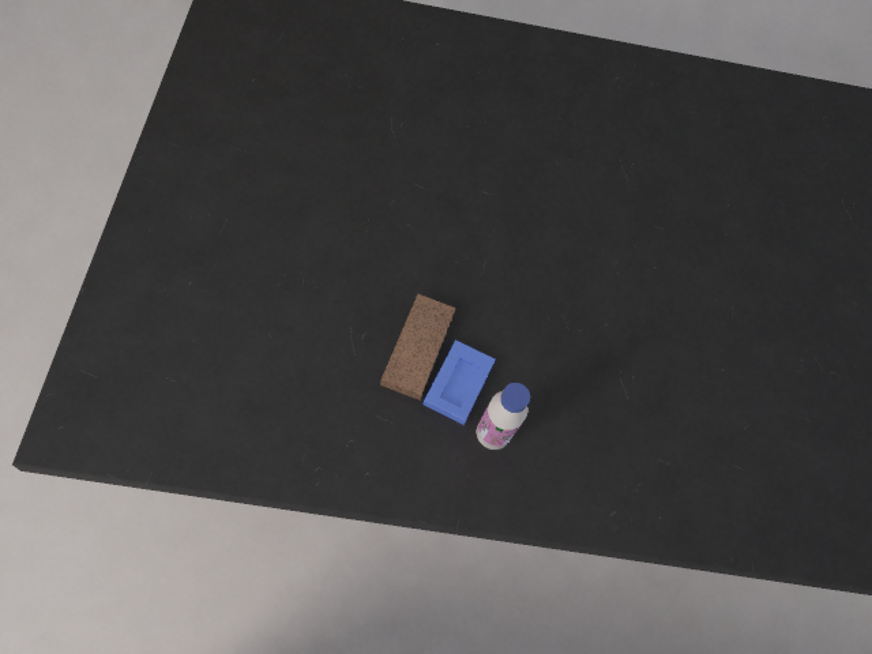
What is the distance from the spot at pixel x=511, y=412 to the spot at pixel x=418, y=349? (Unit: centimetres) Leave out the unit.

17

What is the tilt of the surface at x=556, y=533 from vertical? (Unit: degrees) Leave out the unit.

90

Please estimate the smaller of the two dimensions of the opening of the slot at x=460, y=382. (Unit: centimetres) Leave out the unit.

3

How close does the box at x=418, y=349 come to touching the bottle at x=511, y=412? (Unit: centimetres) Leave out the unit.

8

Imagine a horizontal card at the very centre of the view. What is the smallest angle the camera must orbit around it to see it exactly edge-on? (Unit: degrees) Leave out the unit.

63

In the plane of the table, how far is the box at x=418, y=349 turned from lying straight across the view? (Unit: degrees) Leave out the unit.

70

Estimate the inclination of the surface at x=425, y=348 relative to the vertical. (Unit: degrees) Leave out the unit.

90

